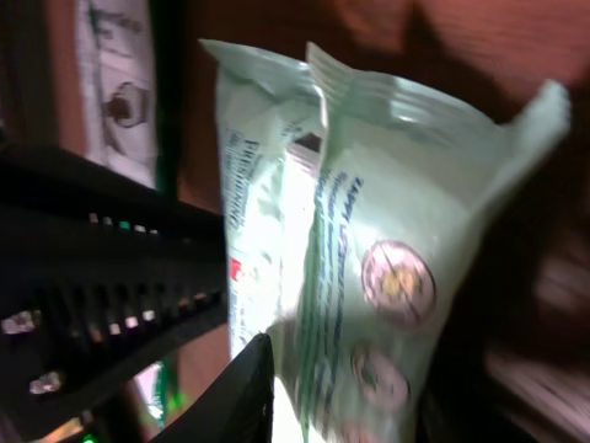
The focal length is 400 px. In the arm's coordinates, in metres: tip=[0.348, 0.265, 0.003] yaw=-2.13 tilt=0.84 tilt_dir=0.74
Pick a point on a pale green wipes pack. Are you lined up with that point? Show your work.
Pale green wipes pack: pixel (374, 172)
Spot straight below the gripper: (329, 366)
Error right in the image ≈ 0.014 m
Error up in the image ≈ 0.048 m
Image right, in the arm's axes = (cos(yaw), sin(yaw)) = (cos(-2.13), sin(-2.13)) = (-0.531, -0.848)
Image up, in the arm's axes = (-sin(yaw), cos(yaw)) = (0.848, -0.531)
Move = error right × image right + error up × image up = 0.014 × (-0.531, -0.848) + 0.048 × (0.848, -0.531) = (0.033, -0.037) m
Goal = tip + move = (0.348, 0.265) + (0.033, -0.037) = (0.381, 0.228) m
Distance to move = √(0.033² + (-0.037)²) = 0.050 m
Lined up (within 0.02 m)? 0.050 ≥ 0.02, so no
